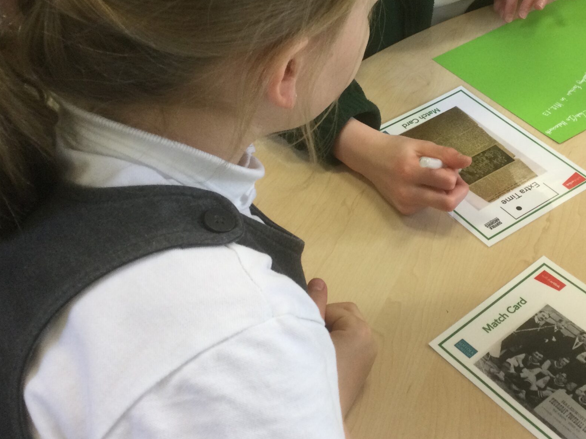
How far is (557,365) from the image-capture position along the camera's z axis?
625 millimetres

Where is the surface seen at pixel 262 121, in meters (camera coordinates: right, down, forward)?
(-0.02, -0.08, 0.57)

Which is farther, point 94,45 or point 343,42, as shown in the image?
point 343,42

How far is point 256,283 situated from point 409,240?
333 millimetres

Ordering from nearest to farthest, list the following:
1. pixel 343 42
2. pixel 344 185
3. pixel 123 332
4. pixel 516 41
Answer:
pixel 123 332
pixel 343 42
pixel 344 185
pixel 516 41

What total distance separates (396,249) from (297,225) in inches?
4.4

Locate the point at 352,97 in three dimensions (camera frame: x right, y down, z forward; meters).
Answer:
(0.07, -0.15, 0.87)

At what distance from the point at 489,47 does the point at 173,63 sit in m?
0.64

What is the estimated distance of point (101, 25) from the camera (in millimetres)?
436

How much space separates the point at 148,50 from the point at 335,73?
6.6 inches

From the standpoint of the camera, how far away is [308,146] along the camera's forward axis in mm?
839

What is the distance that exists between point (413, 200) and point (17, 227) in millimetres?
401

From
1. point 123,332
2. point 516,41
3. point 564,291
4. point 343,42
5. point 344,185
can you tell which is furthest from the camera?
point 516,41

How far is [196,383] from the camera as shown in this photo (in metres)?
0.41

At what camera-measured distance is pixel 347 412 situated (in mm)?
615

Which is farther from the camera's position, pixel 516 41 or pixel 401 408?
pixel 516 41

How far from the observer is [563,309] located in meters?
0.66

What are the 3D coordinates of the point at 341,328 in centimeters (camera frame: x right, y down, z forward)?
(4, 10, 63)

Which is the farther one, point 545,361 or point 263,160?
point 263,160

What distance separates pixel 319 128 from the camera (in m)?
0.83

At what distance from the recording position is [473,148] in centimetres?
84

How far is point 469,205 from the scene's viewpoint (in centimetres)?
78

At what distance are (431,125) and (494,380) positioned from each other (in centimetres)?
37
